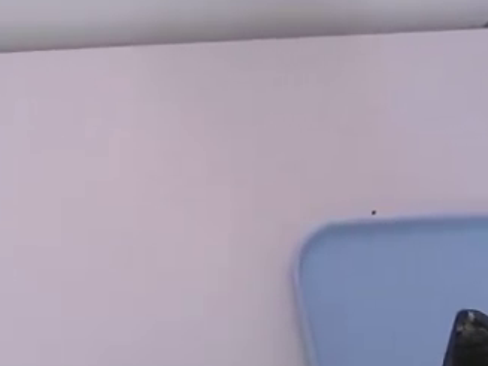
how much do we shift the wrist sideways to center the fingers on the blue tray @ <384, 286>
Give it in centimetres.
right by 13.1

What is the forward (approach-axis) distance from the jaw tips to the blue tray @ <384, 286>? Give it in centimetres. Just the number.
19.9

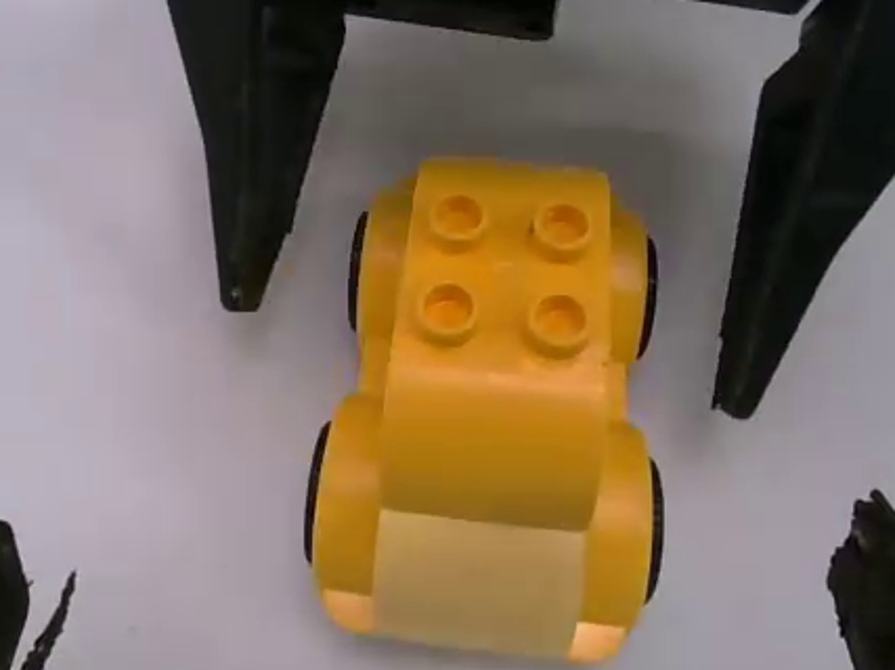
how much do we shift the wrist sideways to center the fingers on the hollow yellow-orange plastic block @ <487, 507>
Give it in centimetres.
right by 1.0

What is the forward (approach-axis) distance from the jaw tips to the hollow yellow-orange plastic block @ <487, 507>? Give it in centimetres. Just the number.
2.4

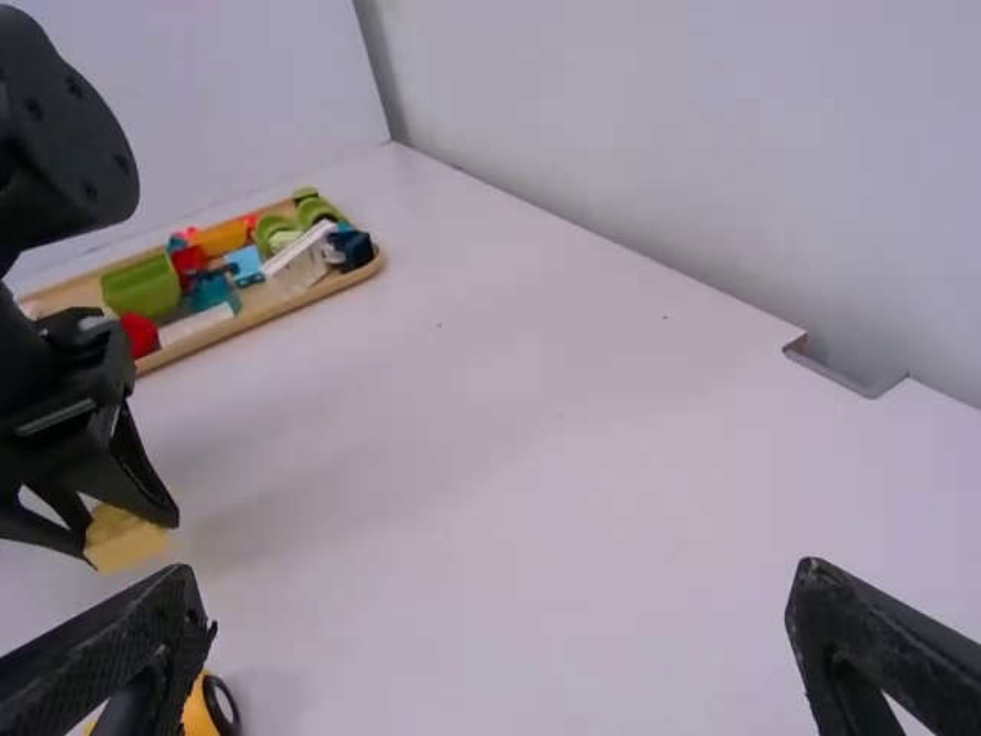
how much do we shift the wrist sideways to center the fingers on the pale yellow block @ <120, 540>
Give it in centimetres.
left by 18.3

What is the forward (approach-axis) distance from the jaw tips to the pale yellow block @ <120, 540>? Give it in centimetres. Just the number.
15.6

